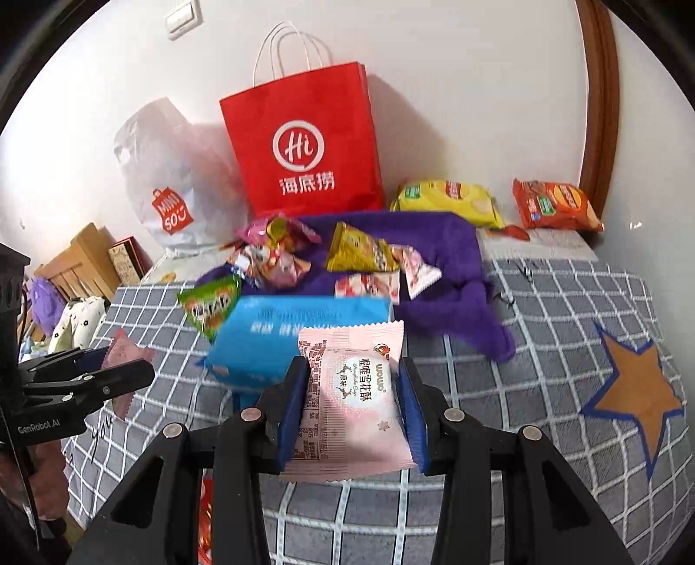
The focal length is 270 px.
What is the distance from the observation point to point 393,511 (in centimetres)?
14.2

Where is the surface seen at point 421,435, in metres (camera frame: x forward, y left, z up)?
(0.074, -0.021, -0.044)

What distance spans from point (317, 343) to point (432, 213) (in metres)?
0.32

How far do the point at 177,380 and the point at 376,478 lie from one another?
24.4 centimetres

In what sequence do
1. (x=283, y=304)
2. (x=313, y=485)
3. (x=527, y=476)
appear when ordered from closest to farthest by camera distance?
(x=527, y=476)
(x=313, y=485)
(x=283, y=304)

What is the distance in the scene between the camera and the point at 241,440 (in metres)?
0.07

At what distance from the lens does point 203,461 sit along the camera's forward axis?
0.206 feet

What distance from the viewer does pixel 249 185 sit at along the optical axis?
1.362 feet

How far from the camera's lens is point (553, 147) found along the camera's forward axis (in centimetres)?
36.5

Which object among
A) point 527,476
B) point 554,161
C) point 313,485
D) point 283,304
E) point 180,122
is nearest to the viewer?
point 527,476

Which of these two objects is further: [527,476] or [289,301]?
[289,301]

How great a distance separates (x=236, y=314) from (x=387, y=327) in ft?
0.55

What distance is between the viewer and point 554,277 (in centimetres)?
28.2

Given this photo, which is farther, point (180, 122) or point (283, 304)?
point (180, 122)

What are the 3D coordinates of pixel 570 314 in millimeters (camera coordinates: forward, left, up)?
(237, -254, -22)

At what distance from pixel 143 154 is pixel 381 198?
0.43 meters

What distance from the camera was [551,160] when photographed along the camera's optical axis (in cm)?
38.4

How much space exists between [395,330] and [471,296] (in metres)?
0.15

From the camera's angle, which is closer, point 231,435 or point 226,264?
point 231,435

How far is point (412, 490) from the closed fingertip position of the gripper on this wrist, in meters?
0.12

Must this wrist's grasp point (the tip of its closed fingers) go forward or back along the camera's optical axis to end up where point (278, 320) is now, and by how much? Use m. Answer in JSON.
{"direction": "forward", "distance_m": 0.092}

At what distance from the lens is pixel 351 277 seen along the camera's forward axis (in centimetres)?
30.6

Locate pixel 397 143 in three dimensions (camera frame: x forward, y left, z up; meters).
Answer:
(0.433, -0.081, 0.281)

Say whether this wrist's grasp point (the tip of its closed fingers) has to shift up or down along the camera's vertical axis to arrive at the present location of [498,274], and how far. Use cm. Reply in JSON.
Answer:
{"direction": "up", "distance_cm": 6.3}

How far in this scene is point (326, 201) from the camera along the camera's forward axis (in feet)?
1.37

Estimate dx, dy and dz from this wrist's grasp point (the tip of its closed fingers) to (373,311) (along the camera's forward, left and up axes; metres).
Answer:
(0.087, -0.015, 0.024)

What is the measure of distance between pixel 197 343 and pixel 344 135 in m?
0.35
